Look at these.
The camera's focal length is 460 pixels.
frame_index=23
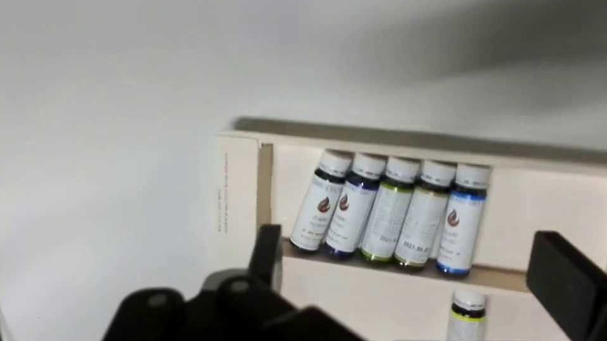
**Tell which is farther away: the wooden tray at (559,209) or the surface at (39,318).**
surface at (39,318)

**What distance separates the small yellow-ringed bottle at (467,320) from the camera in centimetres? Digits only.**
33.6

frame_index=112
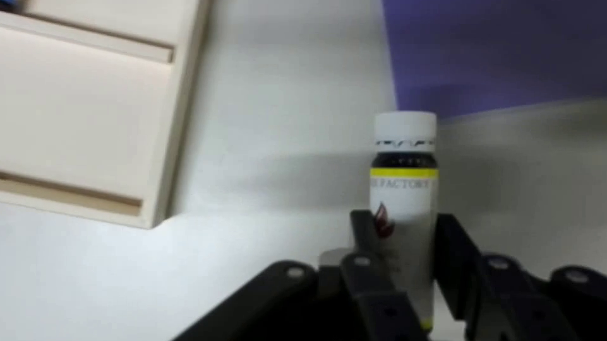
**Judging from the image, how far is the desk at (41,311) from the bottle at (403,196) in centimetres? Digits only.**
22.6

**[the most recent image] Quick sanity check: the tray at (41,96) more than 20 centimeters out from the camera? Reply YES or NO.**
YES

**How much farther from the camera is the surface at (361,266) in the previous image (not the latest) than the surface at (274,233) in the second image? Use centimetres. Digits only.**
7.0

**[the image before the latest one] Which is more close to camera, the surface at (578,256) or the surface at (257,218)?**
surface at (578,256)

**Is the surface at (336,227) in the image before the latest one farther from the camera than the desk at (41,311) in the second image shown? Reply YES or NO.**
YES

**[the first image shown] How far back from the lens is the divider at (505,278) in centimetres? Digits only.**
32.1

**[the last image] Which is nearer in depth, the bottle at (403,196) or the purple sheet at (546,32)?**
bottle

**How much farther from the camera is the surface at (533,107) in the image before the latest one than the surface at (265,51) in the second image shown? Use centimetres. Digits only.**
4.2

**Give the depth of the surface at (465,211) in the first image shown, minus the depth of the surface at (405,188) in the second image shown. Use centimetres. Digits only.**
14.7

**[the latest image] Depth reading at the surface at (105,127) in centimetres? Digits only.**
26.2

